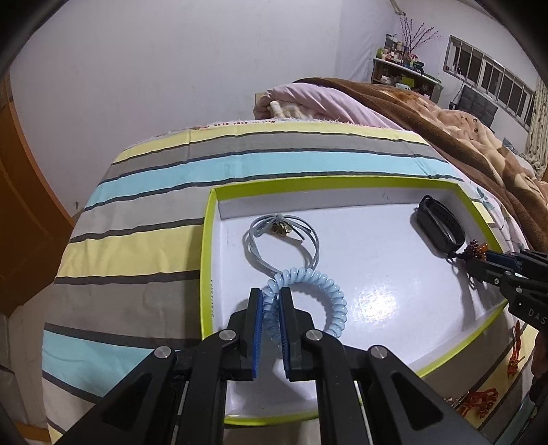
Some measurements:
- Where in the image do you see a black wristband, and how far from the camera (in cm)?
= (440, 225), 15.2 cm
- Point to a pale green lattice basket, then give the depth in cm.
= Not in this picture.
